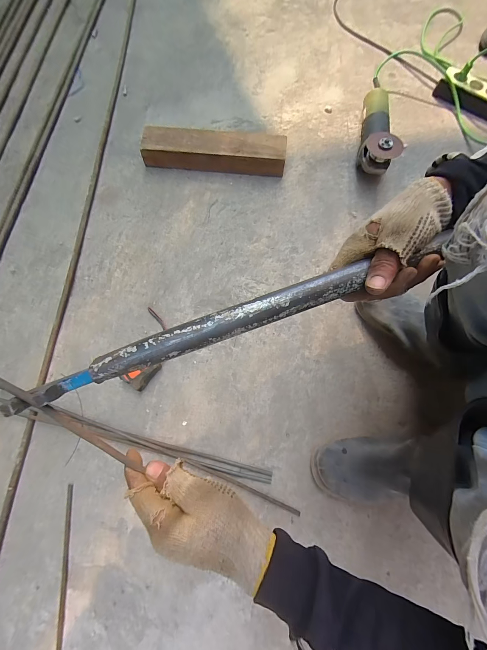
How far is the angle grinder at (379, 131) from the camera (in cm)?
66.2
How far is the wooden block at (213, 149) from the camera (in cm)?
66.0
